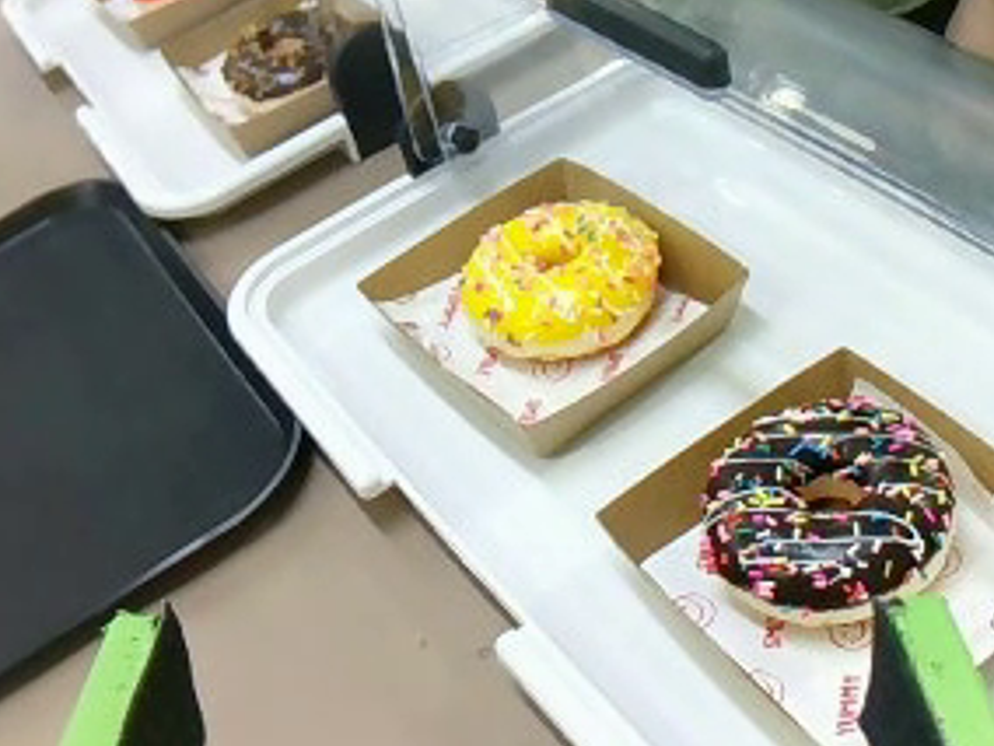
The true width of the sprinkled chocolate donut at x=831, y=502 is 9 cm.
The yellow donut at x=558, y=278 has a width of 9 cm.
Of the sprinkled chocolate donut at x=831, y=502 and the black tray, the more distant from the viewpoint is the black tray.
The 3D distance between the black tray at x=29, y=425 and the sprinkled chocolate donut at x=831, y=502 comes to 42 cm.
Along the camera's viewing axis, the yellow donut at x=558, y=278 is 57 cm out.
